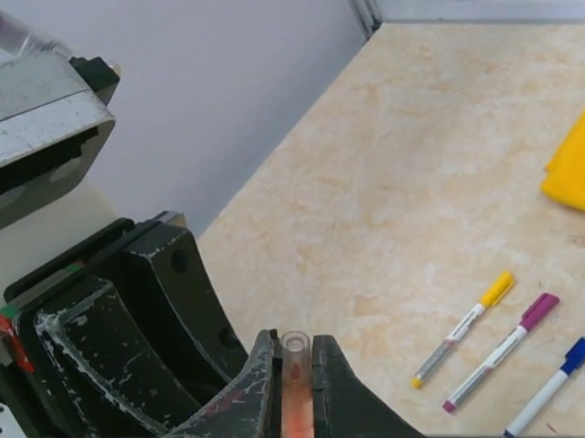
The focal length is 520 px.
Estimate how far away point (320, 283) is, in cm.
60.4
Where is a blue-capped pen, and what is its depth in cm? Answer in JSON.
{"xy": [583, 350], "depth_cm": 41.3}
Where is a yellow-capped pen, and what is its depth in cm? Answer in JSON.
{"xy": [504, 284], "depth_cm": 48.2}
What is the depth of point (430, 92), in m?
0.705
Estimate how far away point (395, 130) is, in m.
0.694
